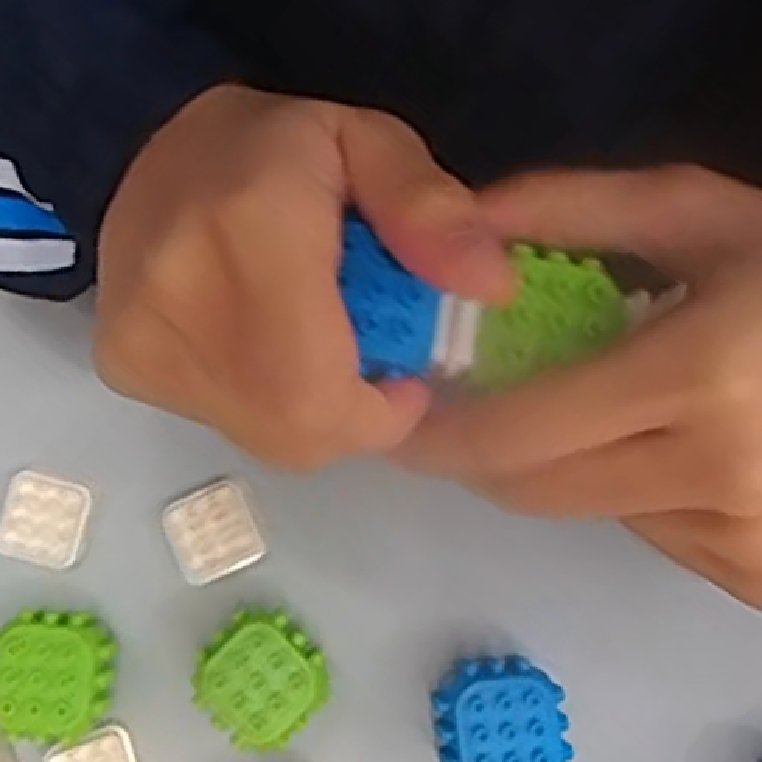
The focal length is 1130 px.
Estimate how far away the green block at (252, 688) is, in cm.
34.6
